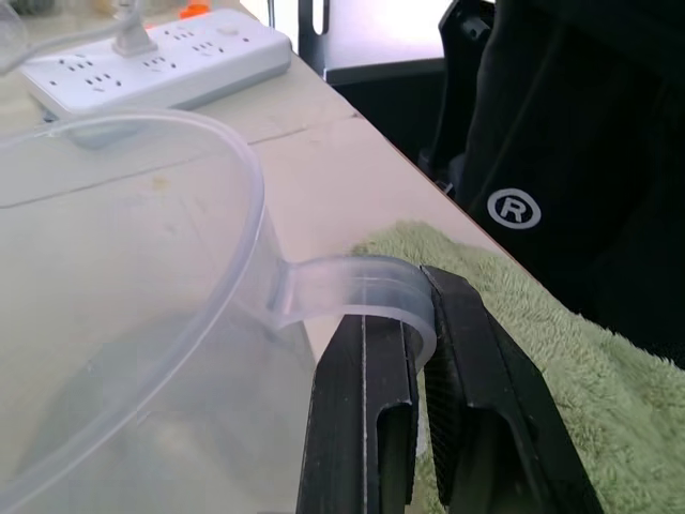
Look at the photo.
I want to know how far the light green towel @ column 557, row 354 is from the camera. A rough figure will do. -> It's 0.15 m away.
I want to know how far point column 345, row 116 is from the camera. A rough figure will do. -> It's 0.33 m away.
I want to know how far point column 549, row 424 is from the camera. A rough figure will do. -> It's 0.06 m away.
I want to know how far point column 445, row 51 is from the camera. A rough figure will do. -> It's 0.73 m away.
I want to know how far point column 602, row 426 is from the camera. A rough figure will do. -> It's 0.12 m away.
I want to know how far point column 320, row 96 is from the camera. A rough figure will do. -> It's 0.34 m away.
